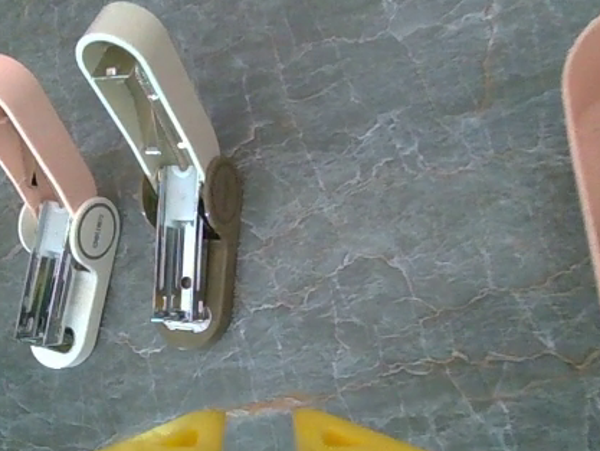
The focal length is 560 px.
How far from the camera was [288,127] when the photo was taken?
0.201 metres

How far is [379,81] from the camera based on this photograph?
19.4 centimetres

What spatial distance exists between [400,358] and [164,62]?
4.43 inches

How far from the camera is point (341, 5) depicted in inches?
7.98

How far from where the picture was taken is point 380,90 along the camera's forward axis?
19.3cm

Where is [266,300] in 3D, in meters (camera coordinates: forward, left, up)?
(0.193, 0.012, -0.026)

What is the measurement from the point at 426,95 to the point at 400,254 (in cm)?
5.3

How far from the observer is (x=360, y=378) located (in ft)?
0.589

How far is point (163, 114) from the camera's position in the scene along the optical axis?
171mm

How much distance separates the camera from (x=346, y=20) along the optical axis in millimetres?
201

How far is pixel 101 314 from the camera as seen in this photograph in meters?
0.212

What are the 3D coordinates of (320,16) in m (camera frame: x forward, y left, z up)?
(0.205, -0.007, 0.076)

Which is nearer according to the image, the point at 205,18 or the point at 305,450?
the point at 305,450

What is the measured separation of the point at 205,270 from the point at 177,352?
0.035m

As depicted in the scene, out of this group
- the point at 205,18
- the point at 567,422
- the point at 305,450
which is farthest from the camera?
the point at 205,18

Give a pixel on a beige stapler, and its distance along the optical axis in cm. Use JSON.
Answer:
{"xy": [173, 173], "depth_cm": 18.7}

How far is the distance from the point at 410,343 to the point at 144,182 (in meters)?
0.101

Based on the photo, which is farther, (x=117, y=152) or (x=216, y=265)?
(x=117, y=152)

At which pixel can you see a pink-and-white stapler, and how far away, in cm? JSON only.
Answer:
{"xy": [41, 224], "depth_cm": 20.0}
